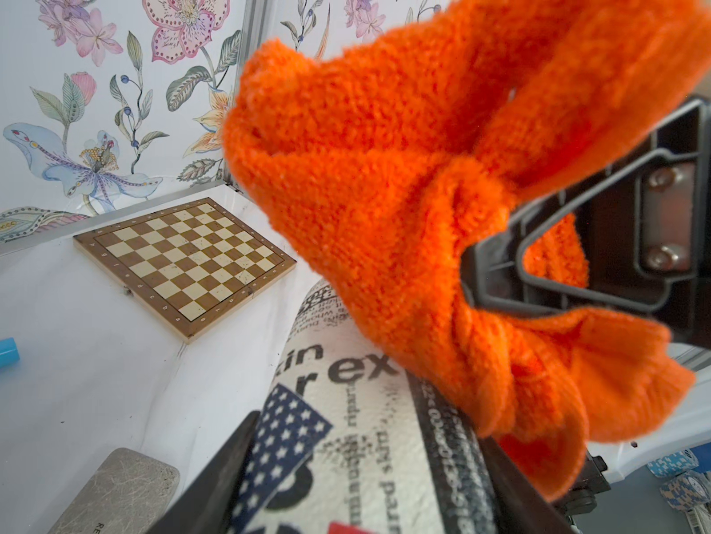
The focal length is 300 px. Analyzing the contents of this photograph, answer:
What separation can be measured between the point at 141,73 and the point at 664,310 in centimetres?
68.0

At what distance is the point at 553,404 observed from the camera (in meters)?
0.06

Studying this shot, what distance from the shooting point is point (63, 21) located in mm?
385

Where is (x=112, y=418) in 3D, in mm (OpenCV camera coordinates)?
(-258, 150, 325)

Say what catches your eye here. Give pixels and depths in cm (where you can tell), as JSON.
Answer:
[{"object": "grey slab", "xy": [123, 489], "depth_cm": 26.7}, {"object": "chessboard", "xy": [188, 264], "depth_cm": 49.1}, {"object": "bunched orange cloth", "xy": [376, 161], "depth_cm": 5.9}, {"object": "eyeglass case", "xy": [353, 438]}]

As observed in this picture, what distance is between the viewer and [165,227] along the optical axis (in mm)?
527

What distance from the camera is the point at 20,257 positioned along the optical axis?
1.344 feet

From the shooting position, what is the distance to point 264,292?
0.53 m

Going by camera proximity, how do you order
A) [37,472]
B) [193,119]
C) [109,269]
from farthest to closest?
1. [193,119]
2. [109,269]
3. [37,472]

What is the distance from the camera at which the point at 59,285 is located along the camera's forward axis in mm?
402

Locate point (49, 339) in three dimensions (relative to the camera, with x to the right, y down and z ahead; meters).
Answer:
(-0.355, 0.078, 0.355)

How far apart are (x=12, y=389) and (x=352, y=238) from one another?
1.461ft

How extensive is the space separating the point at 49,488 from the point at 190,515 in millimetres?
350

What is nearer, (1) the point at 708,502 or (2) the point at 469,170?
(2) the point at 469,170

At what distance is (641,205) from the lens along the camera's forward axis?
0.08m

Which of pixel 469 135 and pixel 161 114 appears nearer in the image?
pixel 469 135

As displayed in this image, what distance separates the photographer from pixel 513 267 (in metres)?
0.06

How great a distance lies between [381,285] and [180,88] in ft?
2.25
